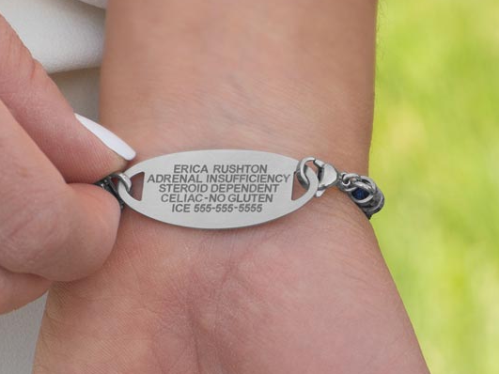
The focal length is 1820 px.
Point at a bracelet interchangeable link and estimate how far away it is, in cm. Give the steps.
Location: (232, 188)
Edges: (100, 185), (379, 188)
Size in pixels = √((379 - 100)² + (188 - 185)²) = 279 px
Actual size ≈ 6.0 cm
Depth = focal length × actual size / size in pixels = 1820 × 6.0 / 279 = 39.1 cm
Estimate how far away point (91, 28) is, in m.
0.397
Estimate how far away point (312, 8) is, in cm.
40.3
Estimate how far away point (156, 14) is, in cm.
39.6
